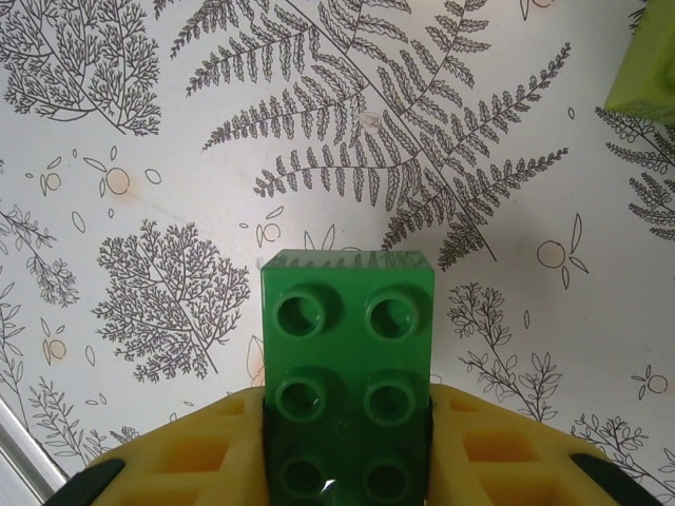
Seen from the camera, the dark green lego brick @ [348, 358] lies at a depth of 0.079 metres.
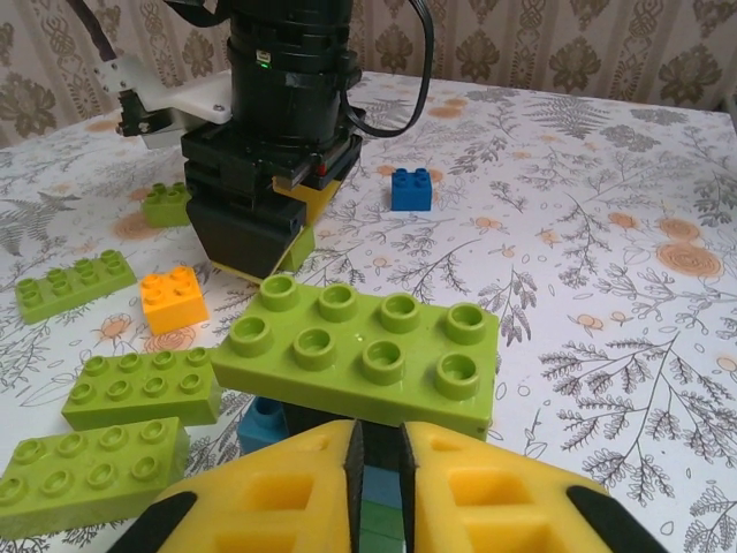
Seen from the camera, point [67, 479] lies at a depth of 0.166 metres.
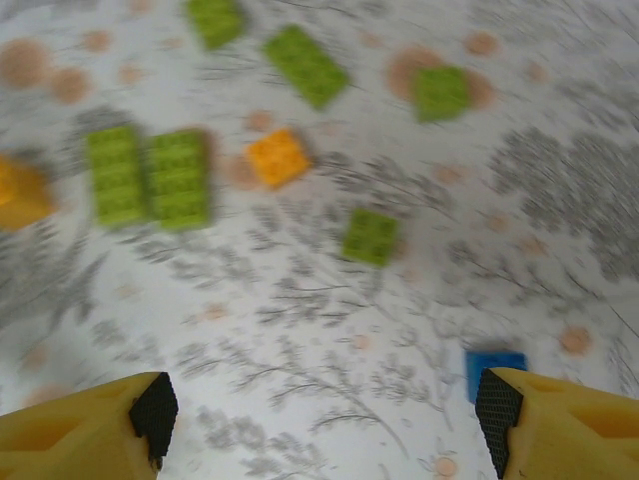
Seen from the camera, the blue brick @ [492, 358] lies at a depth of 0.236 metres.
